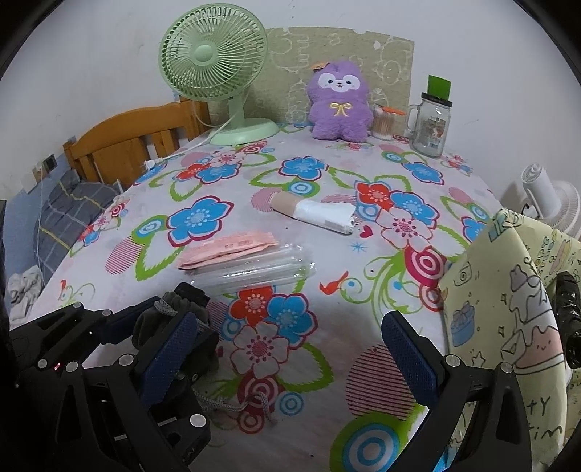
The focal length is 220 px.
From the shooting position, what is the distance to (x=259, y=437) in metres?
0.102

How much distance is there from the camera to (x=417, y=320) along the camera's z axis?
153 millimetres

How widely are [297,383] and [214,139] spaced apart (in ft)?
1.621

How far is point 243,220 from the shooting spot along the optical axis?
0.804ft

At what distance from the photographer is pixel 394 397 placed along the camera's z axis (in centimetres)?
11.4

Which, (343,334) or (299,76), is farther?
(299,76)

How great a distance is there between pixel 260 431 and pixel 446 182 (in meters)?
0.434

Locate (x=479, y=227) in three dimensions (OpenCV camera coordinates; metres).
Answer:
(0.268, -0.031, 0.230)

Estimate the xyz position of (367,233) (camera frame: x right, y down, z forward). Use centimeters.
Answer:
(8.3, -1.6, 22.5)

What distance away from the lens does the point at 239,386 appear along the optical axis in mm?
127

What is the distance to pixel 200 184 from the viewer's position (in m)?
0.316

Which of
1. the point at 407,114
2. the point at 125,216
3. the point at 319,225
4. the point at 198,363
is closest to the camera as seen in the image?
the point at 198,363

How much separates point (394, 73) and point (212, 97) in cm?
44.3

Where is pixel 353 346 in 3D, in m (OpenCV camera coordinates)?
(0.046, 0.069, 0.145)

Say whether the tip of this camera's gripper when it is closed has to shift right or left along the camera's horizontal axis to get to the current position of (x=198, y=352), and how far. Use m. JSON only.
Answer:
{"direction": "left", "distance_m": 0.053}

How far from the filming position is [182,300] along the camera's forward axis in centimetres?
13.2

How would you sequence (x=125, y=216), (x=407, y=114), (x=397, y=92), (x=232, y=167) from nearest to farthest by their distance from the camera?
(x=125, y=216)
(x=232, y=167)
(x=397, y=92)
(x=407, y=114)

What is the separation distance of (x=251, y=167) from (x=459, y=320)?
1.119ft

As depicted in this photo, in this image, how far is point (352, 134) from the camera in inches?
16.12

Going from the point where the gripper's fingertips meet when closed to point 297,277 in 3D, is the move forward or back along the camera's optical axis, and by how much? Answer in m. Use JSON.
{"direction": "forward", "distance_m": 0.060}

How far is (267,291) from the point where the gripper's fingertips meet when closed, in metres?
0.055

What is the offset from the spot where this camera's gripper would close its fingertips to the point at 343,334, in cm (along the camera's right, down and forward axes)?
(3.9, 2.6, 2.2)

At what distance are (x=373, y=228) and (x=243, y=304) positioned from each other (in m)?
0.155

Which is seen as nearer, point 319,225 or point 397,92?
point 319,225

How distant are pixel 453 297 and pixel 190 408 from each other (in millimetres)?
183

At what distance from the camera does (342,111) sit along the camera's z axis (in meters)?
0.389

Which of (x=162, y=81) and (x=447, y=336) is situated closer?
(x=447, y=336)
